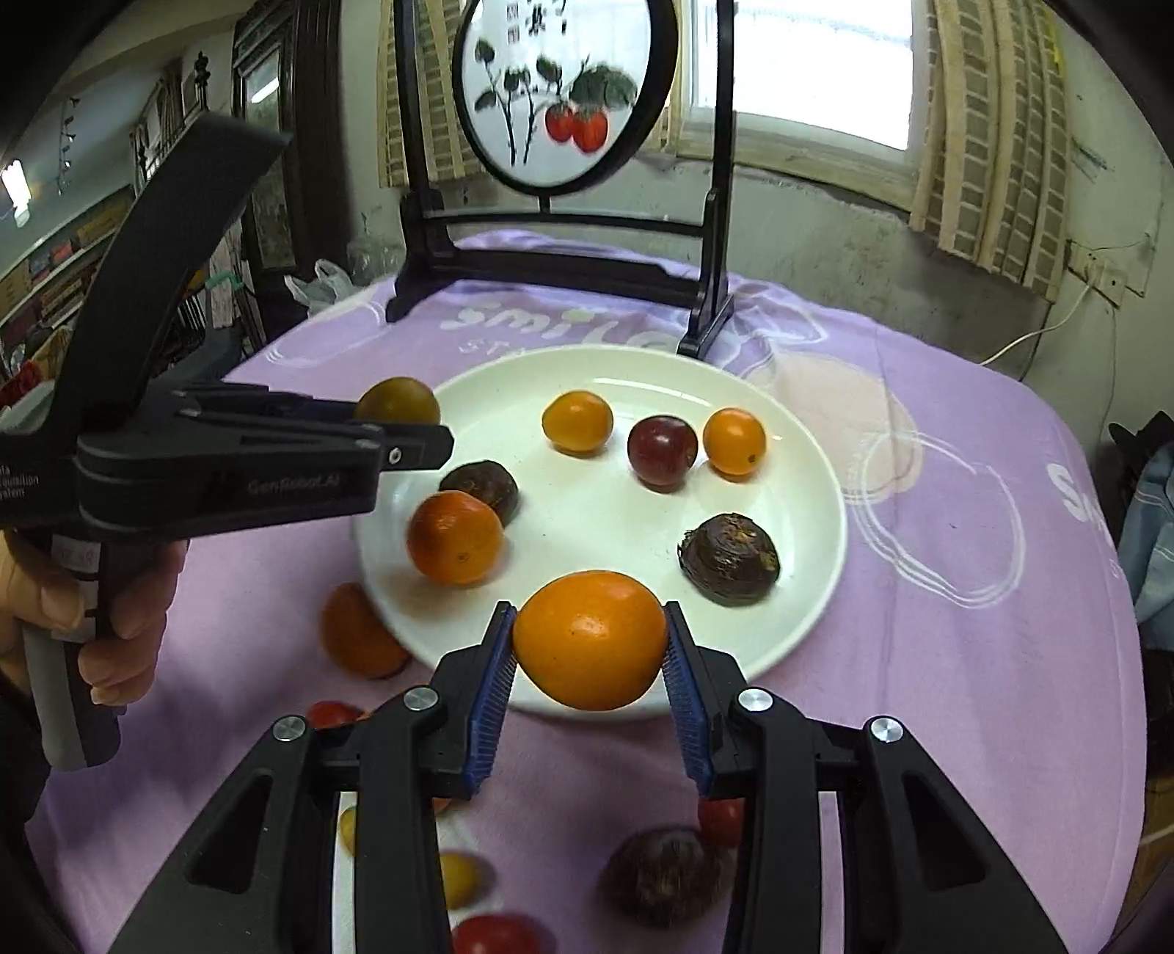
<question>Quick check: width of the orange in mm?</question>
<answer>43 mm</answer>
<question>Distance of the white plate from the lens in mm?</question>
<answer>185 mm</answer>
